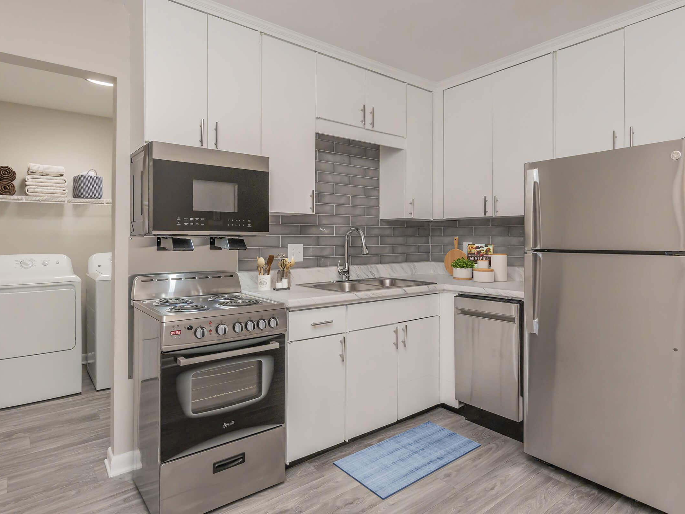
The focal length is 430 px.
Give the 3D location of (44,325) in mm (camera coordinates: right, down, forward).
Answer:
(-2350, 541, 3438)

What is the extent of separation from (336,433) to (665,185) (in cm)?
200

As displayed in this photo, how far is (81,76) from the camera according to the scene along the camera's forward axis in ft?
7.31

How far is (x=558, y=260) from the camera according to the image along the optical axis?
2065 mm

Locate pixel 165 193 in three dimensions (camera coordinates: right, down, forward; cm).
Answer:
(-82, -29, 201)

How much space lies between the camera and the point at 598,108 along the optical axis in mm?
2442

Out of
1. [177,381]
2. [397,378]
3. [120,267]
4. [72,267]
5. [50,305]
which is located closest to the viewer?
[177,381]

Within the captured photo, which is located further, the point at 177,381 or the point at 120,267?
the point at 120,267

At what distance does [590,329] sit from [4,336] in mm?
3966

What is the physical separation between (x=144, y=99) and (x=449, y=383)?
2.49 m

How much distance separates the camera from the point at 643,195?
1786mm

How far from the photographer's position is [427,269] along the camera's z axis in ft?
12.4

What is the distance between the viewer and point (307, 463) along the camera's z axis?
91.2 inches

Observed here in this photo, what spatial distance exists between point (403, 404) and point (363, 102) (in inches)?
80.3

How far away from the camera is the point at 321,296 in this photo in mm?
2296

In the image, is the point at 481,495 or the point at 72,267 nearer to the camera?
the point at 481,495

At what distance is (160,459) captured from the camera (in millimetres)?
1760

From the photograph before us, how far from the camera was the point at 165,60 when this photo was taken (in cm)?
214

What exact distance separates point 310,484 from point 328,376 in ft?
1.74

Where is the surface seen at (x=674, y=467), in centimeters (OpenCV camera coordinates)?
(138, 88, 173)

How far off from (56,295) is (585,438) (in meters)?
3.82

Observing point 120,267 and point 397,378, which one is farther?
point 397,378

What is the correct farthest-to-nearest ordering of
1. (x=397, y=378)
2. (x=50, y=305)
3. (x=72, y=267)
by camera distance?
(x=72, y=267)
(x=50, y=305)
(x=397, y=378)
